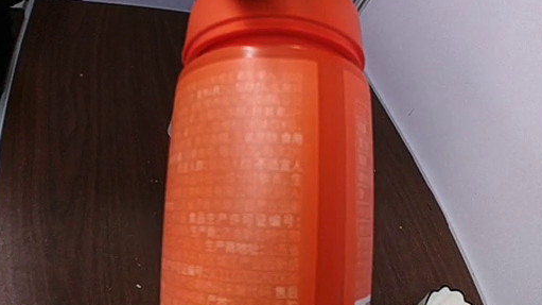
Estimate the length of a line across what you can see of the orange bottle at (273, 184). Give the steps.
Actual size: about 4.6 cm
Opposite edges: (167, 181), (372, 187)
Apparent size = sqrt((372 - 167)^2 + (187 - 181)^2) = 205 px
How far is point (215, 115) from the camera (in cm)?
7.3
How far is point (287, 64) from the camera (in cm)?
7.3
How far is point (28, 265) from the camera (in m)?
0.298
